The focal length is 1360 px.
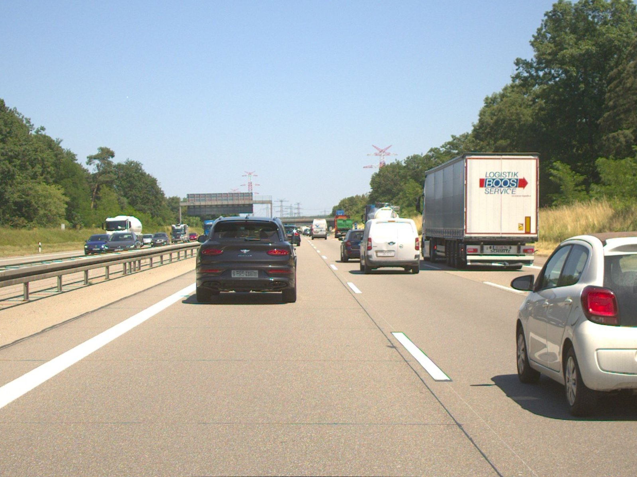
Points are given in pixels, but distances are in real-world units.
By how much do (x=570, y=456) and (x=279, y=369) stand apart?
577cm

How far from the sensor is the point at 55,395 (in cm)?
1216

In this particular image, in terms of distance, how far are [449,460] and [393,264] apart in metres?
33.6

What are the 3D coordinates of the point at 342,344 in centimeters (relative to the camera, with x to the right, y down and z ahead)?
(32, 136, 1769)

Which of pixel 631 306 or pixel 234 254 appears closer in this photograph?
pixel 631 306

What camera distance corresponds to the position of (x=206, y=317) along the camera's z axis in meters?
23.0

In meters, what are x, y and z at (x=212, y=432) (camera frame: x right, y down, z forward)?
(-0.78, 1.43, 10.08)

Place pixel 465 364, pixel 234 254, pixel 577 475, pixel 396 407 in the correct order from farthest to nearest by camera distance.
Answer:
pixel 234 254 → pixel 465 364 → pixel 396 407 → pixel 577 475

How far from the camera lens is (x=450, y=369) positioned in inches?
582

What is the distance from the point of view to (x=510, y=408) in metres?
11.6

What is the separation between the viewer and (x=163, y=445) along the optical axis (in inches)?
374

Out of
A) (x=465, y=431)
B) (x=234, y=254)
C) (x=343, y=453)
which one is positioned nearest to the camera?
(x=343, y=453)

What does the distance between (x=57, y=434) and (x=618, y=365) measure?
4.06 metres

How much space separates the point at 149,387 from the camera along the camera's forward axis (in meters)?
12.9

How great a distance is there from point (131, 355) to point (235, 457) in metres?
7.14

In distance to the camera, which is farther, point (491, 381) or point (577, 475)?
point (491, 381)

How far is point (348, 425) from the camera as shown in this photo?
10.6 metres

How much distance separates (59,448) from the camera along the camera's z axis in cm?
924

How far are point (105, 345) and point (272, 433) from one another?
7.68 metres

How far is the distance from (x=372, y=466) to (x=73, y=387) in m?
4.94

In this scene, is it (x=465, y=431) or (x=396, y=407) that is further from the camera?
(x=396, y=407)

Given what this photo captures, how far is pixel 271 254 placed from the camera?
24575mm

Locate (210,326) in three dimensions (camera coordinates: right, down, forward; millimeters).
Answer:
(-1644, 1335, 20816)
